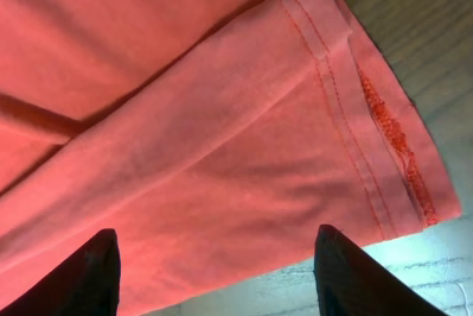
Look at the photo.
alignment move for the red cloth seen at 116,73, in centimetres? No need to be exact. Format: JSON Count right and down as positive. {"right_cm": -6, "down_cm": 0}
Please tell me the depth of the red cloth seen at 116,73 as seen from the camera. Give it in centimetres. No need to be exact. Format: JSON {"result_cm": 23}
